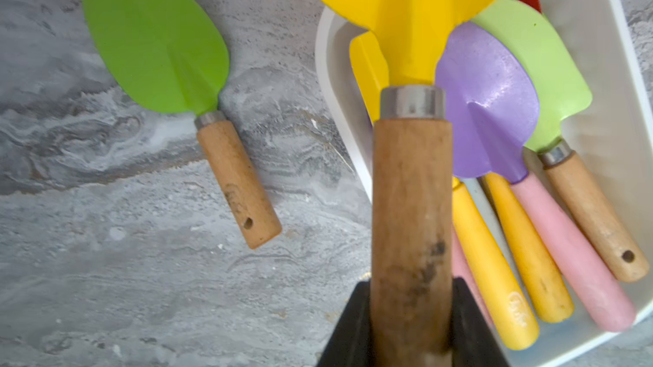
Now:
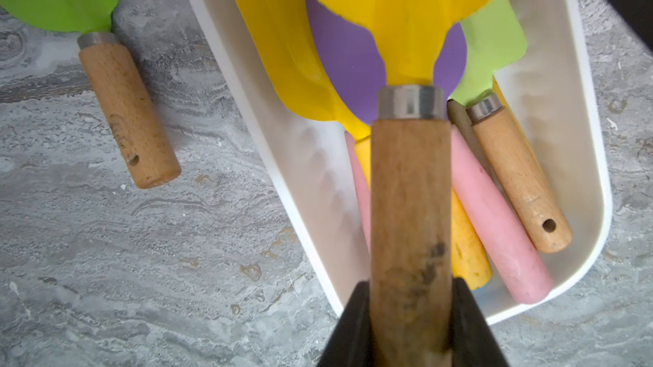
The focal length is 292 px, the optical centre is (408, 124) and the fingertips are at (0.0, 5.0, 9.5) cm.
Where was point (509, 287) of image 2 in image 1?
[594, 316]
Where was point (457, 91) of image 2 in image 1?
[529, 141]
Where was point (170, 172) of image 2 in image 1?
[276, 231]
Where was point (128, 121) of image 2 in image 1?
[241, 188]
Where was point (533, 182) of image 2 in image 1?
[609, 217]
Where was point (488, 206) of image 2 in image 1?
[570, 243]
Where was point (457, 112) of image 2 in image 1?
[528, 156]
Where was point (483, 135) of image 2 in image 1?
[558, 178]
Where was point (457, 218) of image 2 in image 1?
[539, 254]
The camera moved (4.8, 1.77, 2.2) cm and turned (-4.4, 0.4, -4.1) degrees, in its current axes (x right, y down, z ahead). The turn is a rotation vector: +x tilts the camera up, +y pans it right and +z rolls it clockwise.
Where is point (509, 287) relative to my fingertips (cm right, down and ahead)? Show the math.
Same point in image 1: (594, 316)
Lens distortion: small
Corrected for the turn = (594, 316) rotated by (4.4, -0.4, 4.1) degrees = (570, 297)
Parallax in x = 570 - 509 = 61 px
Pixels from centre = 570 - 408 = 162 px
Depth = (focal length * move right - pixels from centre * move ahead) / parallax = (292 * 4.8 - 162 * 2.2) / 61 = (1401.6 - 356.4) / 61 = 1045.2 / 61 = 17.1 cm
Right of the camera ≈ 5.9 cm
Down from the camera ≈ 9.0 cm
From the fingertips = (right, down, depth) - fingertips = (5.9, 9.0, 17.1) - (0.0, 5.0, 9.5) = (5.9, 4.0, 7.6) cm
Between the fingers? no
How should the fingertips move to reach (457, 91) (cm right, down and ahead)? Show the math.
Same point in image 1: (529, 141)
Lens distortion: small
Corrected for the turn = (529, 141) rotated by (4.4, -0.4, 4.1) degrees = (526, 127)
Parallax in x = 526 - 457 = 69 px
Pixels from centre = 526 - 408 = 118 px
Depth = (focal length * move right - pixels from centre * move ahead) / parallax = (292 * 4.8 - 118 * 2.2) / 69 = (1401.6 - 259.6) / 69 = 1142 / 69 = 16.6 cm
Right of the camera ≈ 2.7 cm
Down from the camera ≈ -1.7 cm
From the fingertips = (right, down, depth) - fingertips = (2.7, -1.7, 16.6) - (0.0, 5.0, 9.5) = (2.7, -6.7, 7.1) cm
Between the fingers? no
